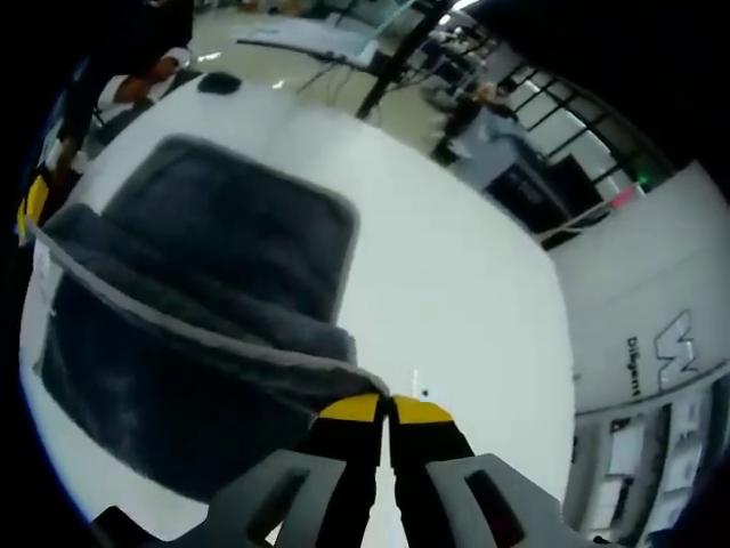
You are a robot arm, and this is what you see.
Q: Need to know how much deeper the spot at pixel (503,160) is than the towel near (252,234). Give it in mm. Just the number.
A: 1382
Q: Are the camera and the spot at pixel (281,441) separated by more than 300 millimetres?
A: no
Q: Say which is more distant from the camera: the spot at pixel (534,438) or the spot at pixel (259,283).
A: spot at pixel (534,438)
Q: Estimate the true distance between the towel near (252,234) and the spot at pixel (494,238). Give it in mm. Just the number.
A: 474
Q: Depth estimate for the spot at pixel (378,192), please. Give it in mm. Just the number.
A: 349
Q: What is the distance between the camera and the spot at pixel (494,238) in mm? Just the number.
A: 491
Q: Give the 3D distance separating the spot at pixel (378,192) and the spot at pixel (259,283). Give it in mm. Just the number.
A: 227
